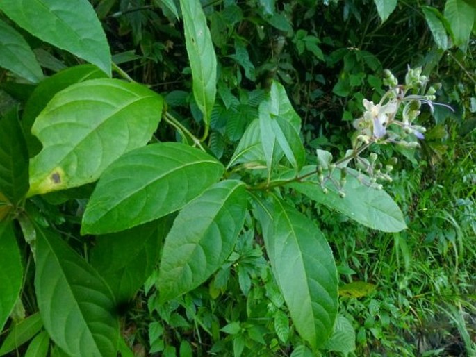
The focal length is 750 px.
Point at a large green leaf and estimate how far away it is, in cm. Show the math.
Pixel: (302, 270)
Endpoints: (276, 198), (326, 341)
Size in pixels = √((326 − 276)² + (341 − 198)²) = 151 px
Real size ≈ 13.2 cm
Distance = focal length × real size / size in pixels = 750 × 13.2 / 151 = 65.6 cm
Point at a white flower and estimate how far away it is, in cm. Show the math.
Pixel: (378, 116)
Endpoints: (376, 104), (381, 137)
Size in pixels = √((381 − 376)² + (137 − 104)²) = 33 px
Real size ≈ 3.2 cm
Distance = focal length × real size / size in pixels = 750 × 3.2 / 33 = 72.7 cm
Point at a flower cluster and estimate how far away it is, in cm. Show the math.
Pixel: (383, 128)
Endpoints: (325, 191), (427, 78)
Size in pixels = √((427 − 325)² + (191 − 78)²) = 152 px
Real size ≈ 14.8 cm
Distance = focal length × real size / size in pixels = 750 × 14.8 / 152 = 73.0 cm
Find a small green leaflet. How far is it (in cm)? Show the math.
Pixel: (148, 185)
Endpoints: (83, 217), (213, 158)
Size in pixels = √((213 − 83)² + (217 − 158)²) = 143 px
Real size ≈ 11.5 cm
Distance = focal length × real size / size in pixels = 750 × 11.5 / 143 = 60.3 cm
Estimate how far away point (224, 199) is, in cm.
65.4
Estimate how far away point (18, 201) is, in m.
0.65
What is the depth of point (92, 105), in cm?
60.7
